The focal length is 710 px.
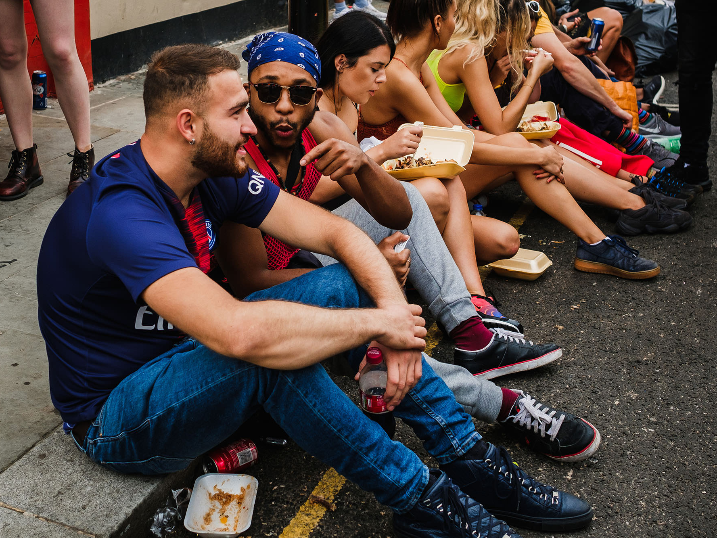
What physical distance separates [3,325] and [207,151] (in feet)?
4.87

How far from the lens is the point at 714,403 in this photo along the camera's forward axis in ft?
10.2

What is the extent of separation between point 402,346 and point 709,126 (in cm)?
391

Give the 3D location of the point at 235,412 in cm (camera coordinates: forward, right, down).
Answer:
(205, -35, 41)

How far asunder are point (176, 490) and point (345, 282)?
889 mm

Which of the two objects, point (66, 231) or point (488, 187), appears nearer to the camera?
point (66, 231)

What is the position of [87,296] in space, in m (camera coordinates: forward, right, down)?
(2.07, -0.79, 0.08)

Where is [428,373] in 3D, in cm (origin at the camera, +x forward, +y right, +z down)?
(238, 23, 35)

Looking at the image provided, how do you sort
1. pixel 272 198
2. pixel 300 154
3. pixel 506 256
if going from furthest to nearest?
pixel 506 256
pixel 300 154
pixel 272 198

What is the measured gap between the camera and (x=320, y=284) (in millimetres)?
2272

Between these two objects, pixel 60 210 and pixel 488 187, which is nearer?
pixel 60 210

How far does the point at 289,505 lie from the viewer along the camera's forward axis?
8.15 feet

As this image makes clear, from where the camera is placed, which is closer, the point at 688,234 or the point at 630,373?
the point at 630,373

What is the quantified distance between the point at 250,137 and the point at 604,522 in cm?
196

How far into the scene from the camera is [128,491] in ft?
7.24

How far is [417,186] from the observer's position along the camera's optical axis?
11.6 feet

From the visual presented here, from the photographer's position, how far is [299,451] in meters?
2.73

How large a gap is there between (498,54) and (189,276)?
11.0 ft

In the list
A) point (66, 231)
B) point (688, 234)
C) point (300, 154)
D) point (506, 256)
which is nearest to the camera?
point (66, 231)

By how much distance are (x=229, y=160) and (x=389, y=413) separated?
3.31 feet

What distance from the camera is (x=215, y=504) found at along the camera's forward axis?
2347 mm

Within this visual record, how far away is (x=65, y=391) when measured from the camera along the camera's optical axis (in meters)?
2.19

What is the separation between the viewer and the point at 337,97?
12.0ft
